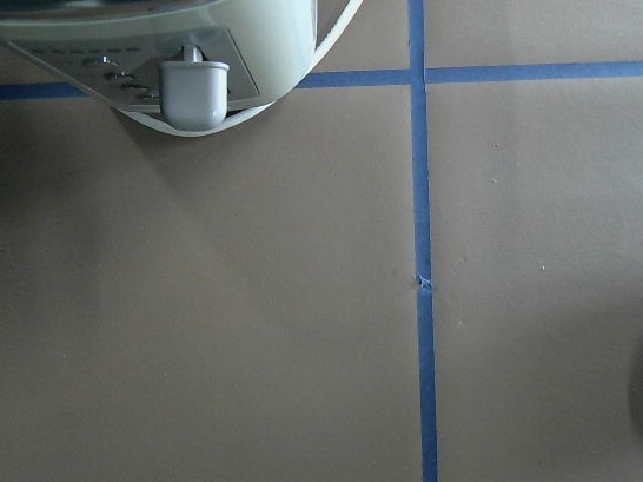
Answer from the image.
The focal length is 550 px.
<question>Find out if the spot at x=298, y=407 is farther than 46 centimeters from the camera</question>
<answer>no</answer>
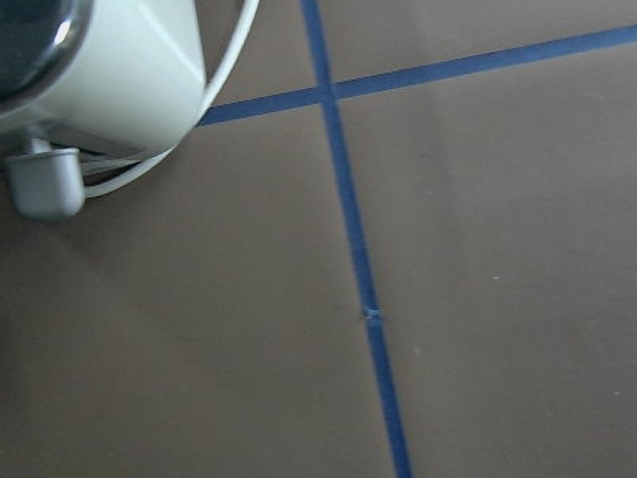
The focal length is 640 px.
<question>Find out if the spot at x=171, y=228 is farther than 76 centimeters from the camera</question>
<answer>no</answer>
